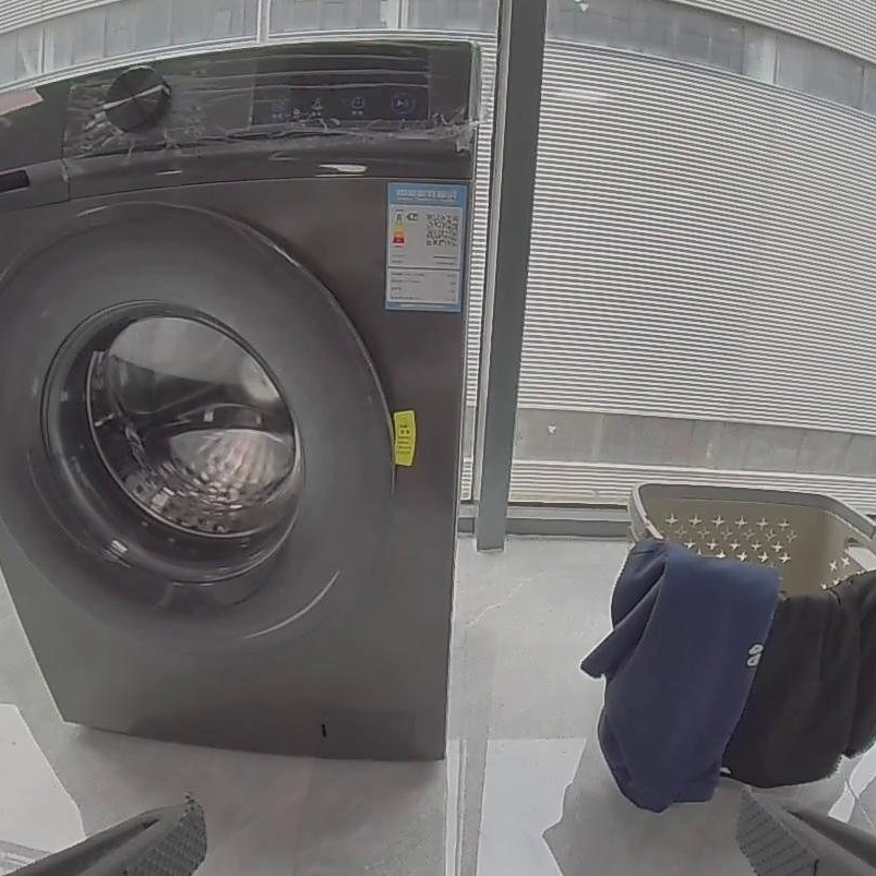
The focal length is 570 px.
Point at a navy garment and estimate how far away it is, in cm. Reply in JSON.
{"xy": [674, 661], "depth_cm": 60.5}
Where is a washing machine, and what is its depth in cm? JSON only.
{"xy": [202, 265], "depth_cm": 43.6}
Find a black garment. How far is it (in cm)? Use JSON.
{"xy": [835, 656], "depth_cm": 60.9}
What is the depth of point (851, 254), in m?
1.174
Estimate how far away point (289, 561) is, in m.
0.567
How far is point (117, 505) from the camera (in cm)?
58.9
